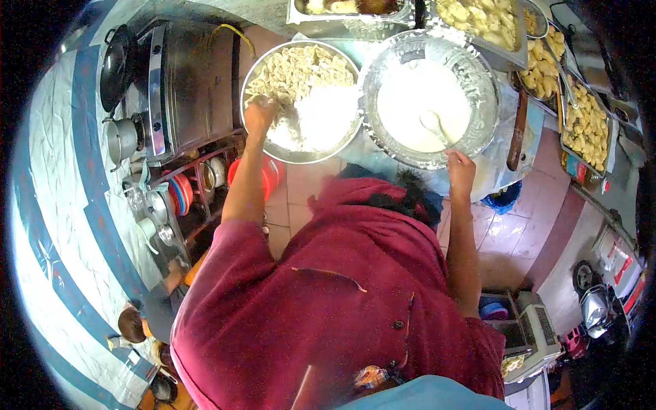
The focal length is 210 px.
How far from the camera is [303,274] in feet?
0.74

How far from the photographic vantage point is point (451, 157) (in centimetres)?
42.5

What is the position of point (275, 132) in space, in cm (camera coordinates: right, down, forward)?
(-19.0, -27.4, 64.0)

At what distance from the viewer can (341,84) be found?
0.51 m

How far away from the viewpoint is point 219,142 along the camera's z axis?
47.82 inches

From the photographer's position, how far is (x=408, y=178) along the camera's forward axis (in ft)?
2.06

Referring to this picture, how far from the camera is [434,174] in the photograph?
0.62 metres

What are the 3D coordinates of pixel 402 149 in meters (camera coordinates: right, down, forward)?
(0.189, -0.180, 0.528)

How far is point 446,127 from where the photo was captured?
675mm

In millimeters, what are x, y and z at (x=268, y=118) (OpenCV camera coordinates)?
(-164, -250, 478)

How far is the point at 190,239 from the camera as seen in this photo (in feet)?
3.59

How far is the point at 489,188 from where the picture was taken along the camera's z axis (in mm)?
554
